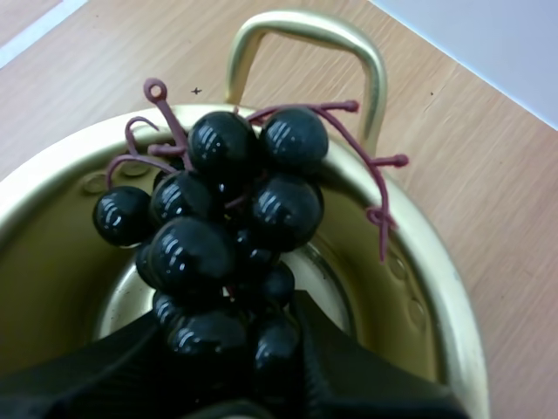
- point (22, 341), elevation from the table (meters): 0.041
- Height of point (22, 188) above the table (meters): 0.072
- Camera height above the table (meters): 0.170
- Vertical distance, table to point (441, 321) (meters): 0.069
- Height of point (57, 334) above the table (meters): 0.026
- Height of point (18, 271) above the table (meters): 0.055
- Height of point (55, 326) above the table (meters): 0.029
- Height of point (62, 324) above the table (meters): 0.026
